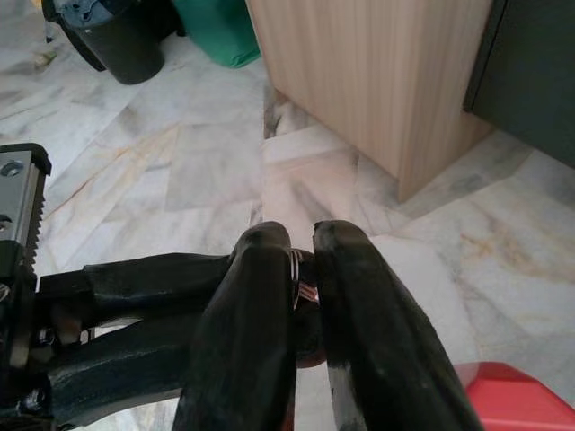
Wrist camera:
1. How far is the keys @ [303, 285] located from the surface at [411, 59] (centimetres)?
61.5 centimetres.
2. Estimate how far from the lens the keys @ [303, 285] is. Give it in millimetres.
93 millimetres.
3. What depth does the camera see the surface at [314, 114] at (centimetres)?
105.3 centimetres.
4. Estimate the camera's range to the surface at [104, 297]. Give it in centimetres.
11.6 centimetres.
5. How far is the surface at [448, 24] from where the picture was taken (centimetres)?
58.3 centimetres.
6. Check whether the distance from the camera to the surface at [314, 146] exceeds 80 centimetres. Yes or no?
Yes.
